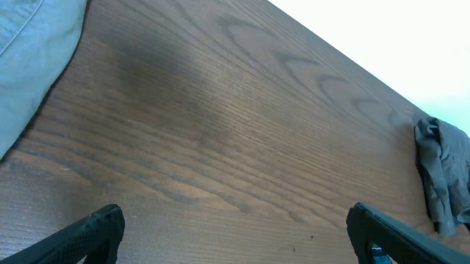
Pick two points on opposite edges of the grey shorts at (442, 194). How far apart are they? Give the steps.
Physical span ≈ 26.7 cm
Endpoints: (442, 121), (442, 235)
Span in the image = 235 − 121 = 114 px
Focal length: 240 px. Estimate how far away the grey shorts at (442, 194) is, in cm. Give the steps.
Distance = focal length × physical span ÷ span in the image = 240 × 26.7 ÷ 114 = 56.2 cm
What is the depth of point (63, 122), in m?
0.216
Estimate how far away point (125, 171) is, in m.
0.234
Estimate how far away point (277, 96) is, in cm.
37.5
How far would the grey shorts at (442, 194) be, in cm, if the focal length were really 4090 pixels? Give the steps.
Distance = focal length × physical span ÷ span in the image = 4090 × 26.7 ÷ 114 = 957.9 cm
